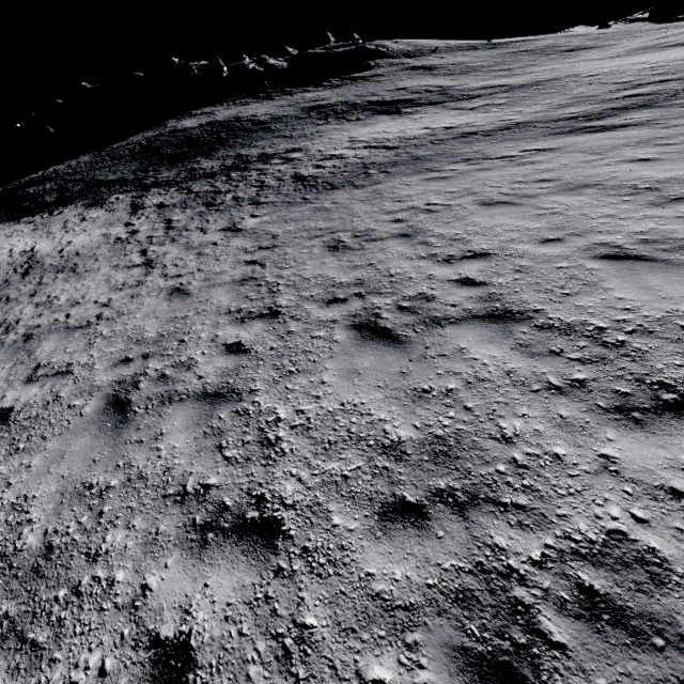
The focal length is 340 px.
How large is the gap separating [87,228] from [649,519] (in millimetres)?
23907

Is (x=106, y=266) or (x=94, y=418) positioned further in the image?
(x=106, y=266)

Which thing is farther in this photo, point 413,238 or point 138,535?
point 413,238

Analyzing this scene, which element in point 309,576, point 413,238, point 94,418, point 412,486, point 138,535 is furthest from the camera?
point 413,238

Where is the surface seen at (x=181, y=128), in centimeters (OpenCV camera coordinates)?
(-1793, -2377, 3812)

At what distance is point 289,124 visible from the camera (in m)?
31.0

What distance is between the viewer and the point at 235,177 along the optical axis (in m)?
20.5

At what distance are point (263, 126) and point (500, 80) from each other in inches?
896

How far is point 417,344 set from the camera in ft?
15.6

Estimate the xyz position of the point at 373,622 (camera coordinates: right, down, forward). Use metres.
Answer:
(0.22, 1.96, 2.39)

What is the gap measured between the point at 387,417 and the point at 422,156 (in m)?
14.9

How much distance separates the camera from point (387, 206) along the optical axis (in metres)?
10.5

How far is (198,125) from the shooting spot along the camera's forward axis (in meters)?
37.7

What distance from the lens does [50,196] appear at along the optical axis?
28375 millimetres

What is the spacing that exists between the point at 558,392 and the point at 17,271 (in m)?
20.1

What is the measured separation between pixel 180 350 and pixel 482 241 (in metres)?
6.28

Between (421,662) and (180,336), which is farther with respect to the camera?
(180,336)

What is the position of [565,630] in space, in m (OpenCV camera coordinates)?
(1.40, 1.80, 2.14)

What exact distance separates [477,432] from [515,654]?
5.54 feet

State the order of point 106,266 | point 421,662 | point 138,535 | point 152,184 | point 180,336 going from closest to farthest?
point 421,662
point 138,535
point 180,336
point 106,266
point 152,184

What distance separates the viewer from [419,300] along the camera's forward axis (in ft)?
18.7

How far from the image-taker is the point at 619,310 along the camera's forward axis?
438cm

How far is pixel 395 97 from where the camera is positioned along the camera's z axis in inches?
1310
